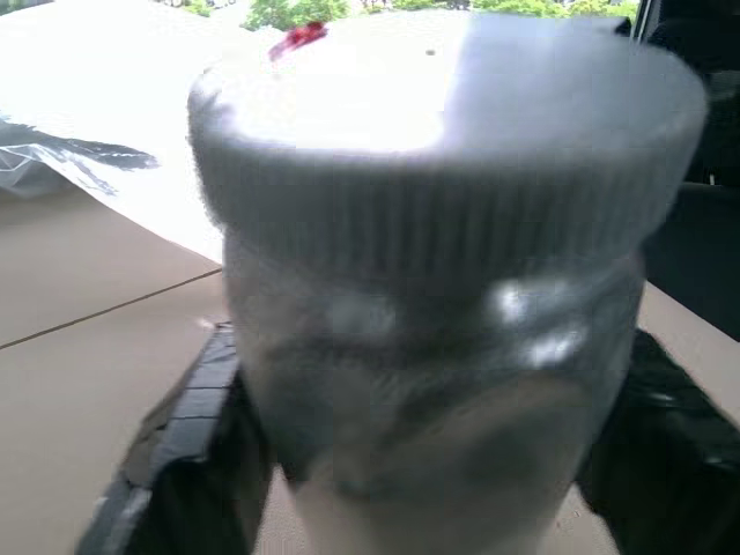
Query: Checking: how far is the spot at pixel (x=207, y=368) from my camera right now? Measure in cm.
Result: Roughly 6.7 centimetres.
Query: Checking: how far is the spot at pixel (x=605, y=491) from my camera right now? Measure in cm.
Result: Roughly 6.5 centimetres.
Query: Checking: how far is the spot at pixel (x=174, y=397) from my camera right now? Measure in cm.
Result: Roughly 6.3 centimetres.
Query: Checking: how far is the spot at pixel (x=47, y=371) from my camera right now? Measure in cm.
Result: Roughly 17.8 centimetres.
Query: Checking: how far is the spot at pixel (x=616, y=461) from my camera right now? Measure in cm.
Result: Roughly 6.3 centimetres.
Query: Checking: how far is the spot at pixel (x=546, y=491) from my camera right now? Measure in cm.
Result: Roughly 6.6 centimetres.
